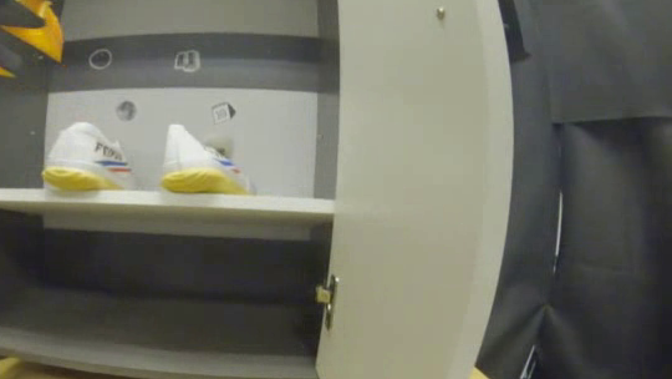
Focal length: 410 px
Tell me the distance from the viewpoint to the point at (14,232). Answer in centimeters. Roughly is fine. Tell me briefly.
Estimated at 44 centimeters.

What's the distance between the point at (283,249) and the point at (181,111) in centimeters? Roughly is fine. Tell me briefly.
Close to 32 centimeters.

Depth ordering question: the point at (390,36) in front of the point at (283,249) relative to the camera? Return a boolean.
true

What is the depth value of the point at (421,347) in centimeters? Roughly is fine. Tell me briefly.
It's roughly 21 centimeters from the lens.

How far is the point at (87,111) from where the picture was taken in centimeters? Roughly is fine. Tell me briefly.
It's roughly 61 centimeters from the lens.

